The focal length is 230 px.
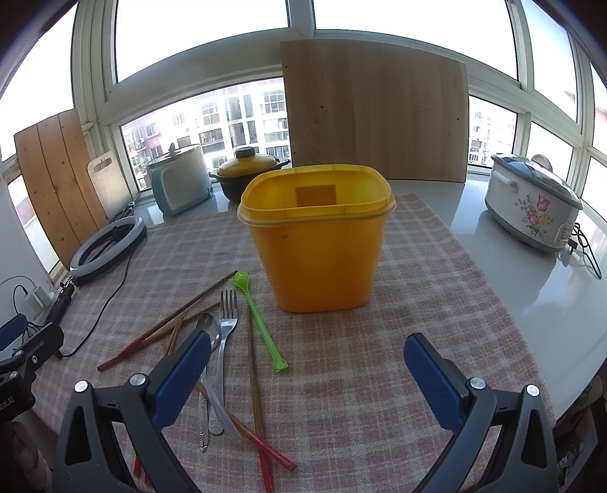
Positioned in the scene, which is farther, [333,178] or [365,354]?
[333,178]

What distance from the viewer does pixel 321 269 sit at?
223 millimetres

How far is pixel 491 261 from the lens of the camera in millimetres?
311

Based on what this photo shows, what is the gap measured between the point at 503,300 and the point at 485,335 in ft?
0.269

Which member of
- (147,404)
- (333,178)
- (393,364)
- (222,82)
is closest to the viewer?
(147,404)

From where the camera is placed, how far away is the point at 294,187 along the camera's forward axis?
0.904 ft

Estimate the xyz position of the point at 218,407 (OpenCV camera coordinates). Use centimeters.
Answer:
(-8.1, 13.4, 17.7)

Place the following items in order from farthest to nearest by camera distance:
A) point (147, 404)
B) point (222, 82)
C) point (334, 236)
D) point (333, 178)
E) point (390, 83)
point (222, 82) > point (390, 83) > point (333, 178) > point (334, 236) > point (147, 404)

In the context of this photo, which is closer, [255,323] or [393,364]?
[393,364]

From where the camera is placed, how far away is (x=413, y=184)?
572 mm

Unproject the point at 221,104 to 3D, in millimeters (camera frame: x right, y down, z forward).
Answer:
(-259, -493, 563)

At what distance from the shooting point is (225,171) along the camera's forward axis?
498 millimetres

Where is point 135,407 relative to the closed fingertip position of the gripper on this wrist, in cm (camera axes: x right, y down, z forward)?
(-5.3, 0.8, -8.2)

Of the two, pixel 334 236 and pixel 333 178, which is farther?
pixel 333 178

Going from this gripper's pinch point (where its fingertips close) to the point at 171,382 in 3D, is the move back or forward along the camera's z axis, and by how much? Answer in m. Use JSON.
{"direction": "back", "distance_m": 0.064}

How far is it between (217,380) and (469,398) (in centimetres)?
23.2

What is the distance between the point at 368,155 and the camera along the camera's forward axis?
567 millimetres

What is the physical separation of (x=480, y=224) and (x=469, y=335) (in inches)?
12.54

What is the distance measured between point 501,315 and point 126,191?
3.482ft

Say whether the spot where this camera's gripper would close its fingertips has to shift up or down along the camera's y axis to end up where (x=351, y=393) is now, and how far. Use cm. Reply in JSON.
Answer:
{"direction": "down", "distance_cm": 8.8}

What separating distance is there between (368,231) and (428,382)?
14.0cm

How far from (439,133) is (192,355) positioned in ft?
2.447

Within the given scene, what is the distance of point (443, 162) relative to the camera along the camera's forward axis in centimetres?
56.8

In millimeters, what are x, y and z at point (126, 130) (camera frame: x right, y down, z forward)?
(-639, -477, 547)

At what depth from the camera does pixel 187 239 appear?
0.433 meters

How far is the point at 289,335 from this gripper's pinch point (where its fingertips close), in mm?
135

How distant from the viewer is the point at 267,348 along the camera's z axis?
0.800 ft
